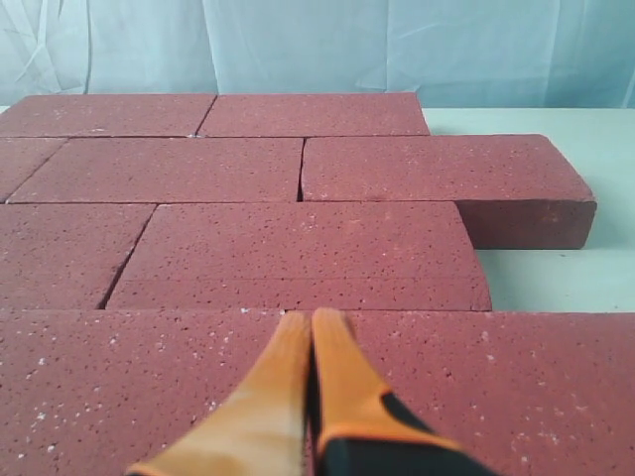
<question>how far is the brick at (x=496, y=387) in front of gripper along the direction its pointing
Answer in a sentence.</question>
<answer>In the pointing direction, the distance still to close between the jaws and the brick at (x=496, y=387) is 10.1 centimetres.</answer>
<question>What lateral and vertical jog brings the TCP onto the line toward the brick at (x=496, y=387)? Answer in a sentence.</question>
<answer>Aiming the tool tip at the brick at (x=496, y=387) without moving forward requires 9.3 centimetres to the right and 9.5 centimetres down.</answer>
